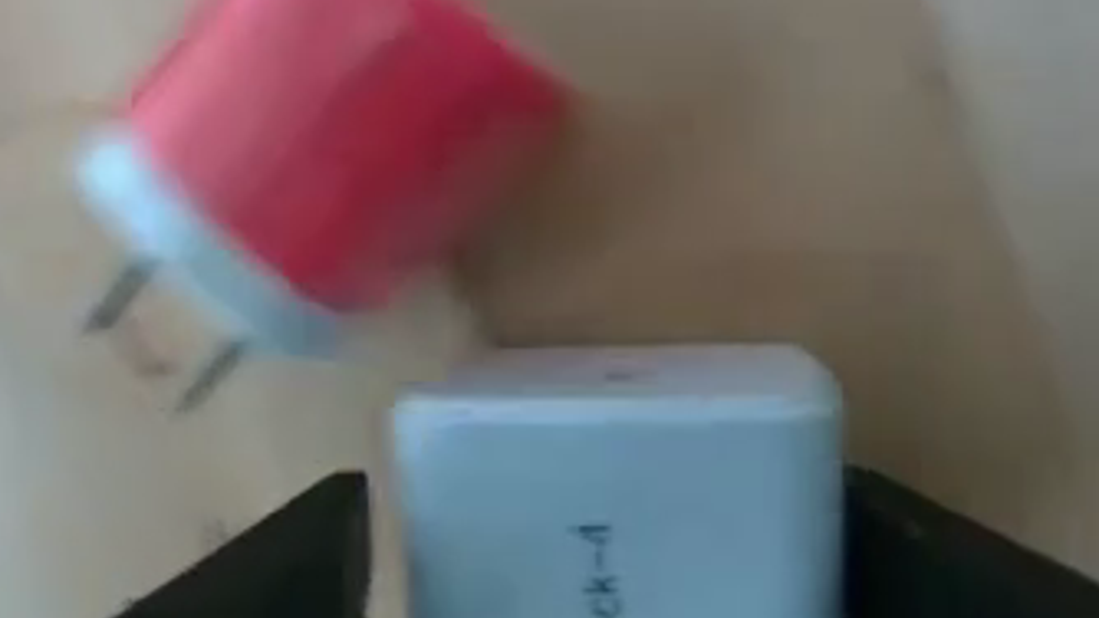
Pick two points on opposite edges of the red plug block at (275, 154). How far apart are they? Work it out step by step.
Physical span ~ 2.8 cm
Endpoints: (163, 55), (415, 277)
Span in the image = sqrt((415 - 163)**2 + (277 - 55)**2) = 336 px
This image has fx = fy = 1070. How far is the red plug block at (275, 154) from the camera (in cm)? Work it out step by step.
Distance from the camera = focal length * physical span / span in the image = 1070 * 2.8 / 336 = 8.9 cm
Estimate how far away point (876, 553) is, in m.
0.093
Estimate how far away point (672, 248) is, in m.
0.109
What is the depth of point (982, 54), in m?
0.100
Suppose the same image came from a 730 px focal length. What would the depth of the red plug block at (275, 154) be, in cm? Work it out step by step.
Distance from the camera = focal length * physical span / span in the image = 730 * 2.8 / 336 = 6.1 cm
